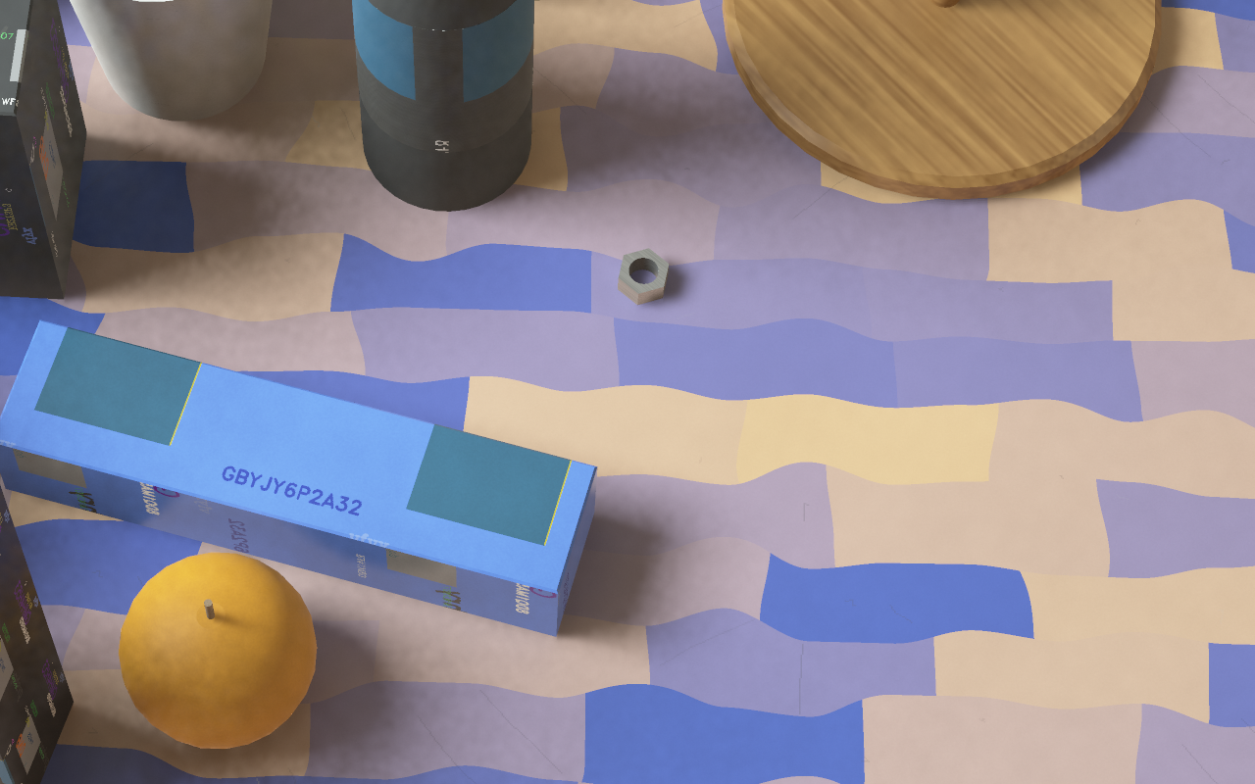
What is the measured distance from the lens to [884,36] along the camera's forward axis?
111.1 centimetres

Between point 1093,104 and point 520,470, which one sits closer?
point 520,470

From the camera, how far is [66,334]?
1018mm

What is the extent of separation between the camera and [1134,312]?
108.0 centimetres

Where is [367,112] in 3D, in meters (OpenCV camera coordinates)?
(-0.089, -0.096, 1.059)

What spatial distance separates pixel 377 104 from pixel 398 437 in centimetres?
11.8

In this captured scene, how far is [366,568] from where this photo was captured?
1009 mm

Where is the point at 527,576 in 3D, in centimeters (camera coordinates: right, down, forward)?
(-3.2, 5.9, 98.6)

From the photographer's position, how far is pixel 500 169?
3.530ft

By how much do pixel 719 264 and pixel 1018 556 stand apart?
0.484 ft

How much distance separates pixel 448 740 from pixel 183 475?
121 mm

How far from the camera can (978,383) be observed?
1.065m

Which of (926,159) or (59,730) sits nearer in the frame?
(59,730)

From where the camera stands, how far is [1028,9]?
3.670 feet

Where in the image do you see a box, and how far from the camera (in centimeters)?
(297, 477), 99.8 centimeters

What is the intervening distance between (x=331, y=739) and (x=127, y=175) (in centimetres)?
22.4

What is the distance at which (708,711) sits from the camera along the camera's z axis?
1.008 metres
